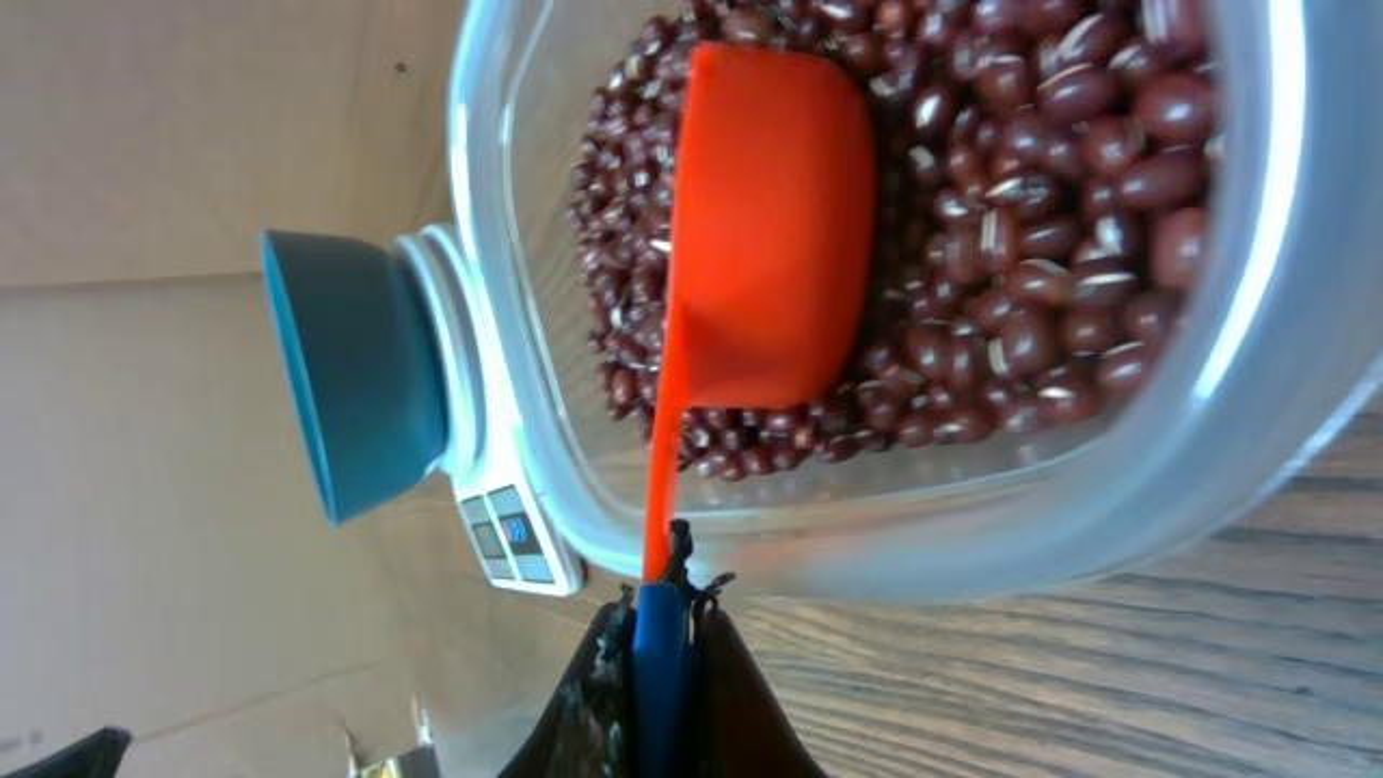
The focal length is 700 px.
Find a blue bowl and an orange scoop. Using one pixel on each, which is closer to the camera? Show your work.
Blue bowl: at (357, 342), depth ≈ 33.3 cm
Orange scoop: at (774, 150), depth ≈ 10.0 cm
Compare the depths: 10.0 < 33.3
Closer: orange scoop
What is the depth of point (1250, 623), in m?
0.111
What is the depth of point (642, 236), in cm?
14.7
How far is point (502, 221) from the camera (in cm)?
16.6
